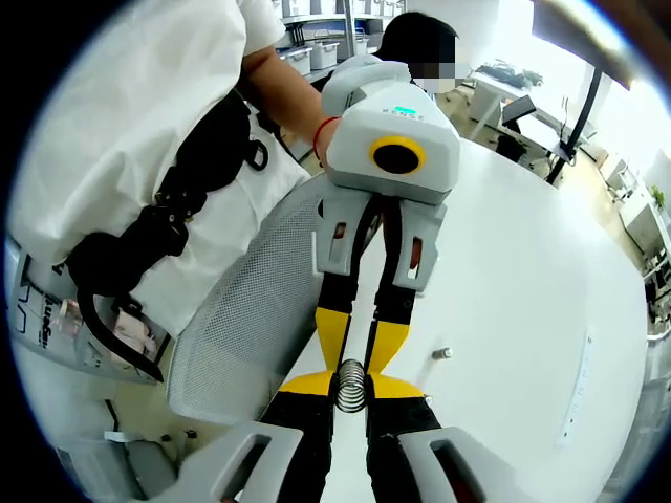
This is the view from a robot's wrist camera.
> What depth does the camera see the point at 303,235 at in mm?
About 334 millimeters.
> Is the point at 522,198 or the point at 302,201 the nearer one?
The closer one is the point at 302,201.
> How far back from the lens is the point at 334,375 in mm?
It's 103 millimeters away.
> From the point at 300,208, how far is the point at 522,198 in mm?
Just about 571 millimeters.
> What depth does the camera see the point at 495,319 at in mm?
Somewhere near 329 millimeters.
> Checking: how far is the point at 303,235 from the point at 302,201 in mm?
Around 52 millimeters.
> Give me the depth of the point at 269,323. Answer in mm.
That's 326 millimeters.
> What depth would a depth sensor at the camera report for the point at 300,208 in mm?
Its depth is about 319 millimeters.
